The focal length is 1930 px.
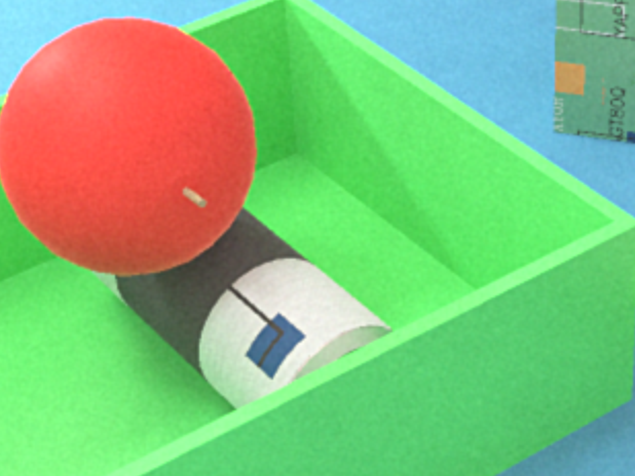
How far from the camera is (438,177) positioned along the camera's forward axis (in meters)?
0.69

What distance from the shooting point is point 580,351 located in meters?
0.62

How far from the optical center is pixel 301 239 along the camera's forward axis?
28.93 inches

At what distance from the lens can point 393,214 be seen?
734 mm

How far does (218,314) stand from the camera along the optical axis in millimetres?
629

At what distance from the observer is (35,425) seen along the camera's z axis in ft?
2.16
